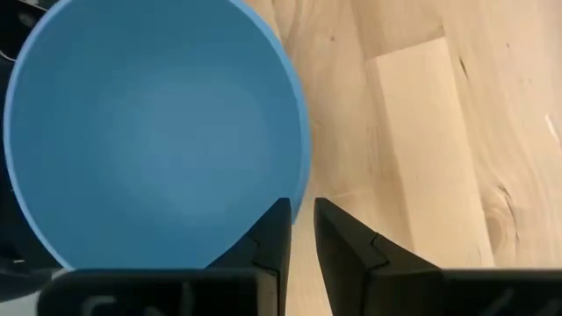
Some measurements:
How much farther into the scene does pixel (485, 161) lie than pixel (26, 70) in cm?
2.2cm
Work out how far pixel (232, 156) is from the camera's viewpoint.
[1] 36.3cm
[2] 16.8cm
2
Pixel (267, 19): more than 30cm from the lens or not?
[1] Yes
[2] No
2
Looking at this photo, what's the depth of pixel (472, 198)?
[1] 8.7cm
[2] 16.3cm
2
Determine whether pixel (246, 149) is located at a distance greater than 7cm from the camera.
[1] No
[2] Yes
2
